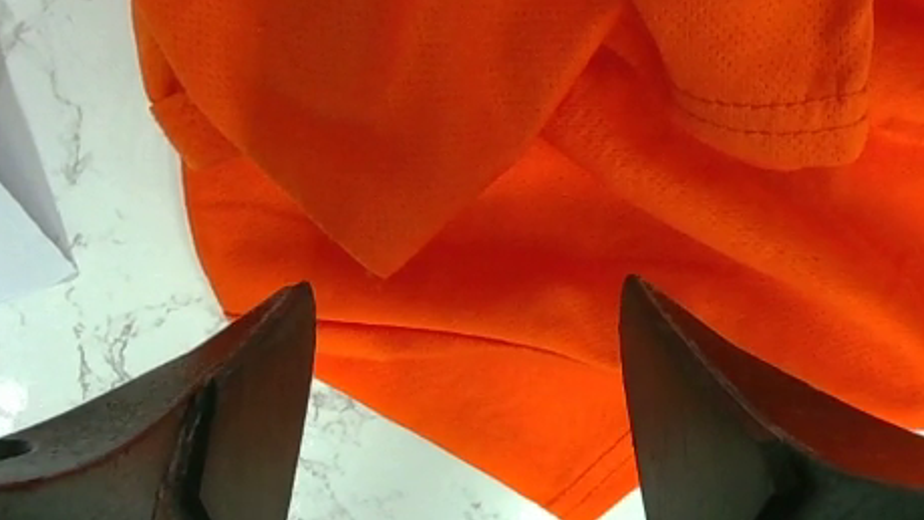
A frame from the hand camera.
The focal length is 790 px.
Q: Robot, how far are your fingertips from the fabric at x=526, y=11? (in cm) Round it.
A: 6
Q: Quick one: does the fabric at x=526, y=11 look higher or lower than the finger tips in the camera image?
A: higher
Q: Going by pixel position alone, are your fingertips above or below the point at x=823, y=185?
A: below
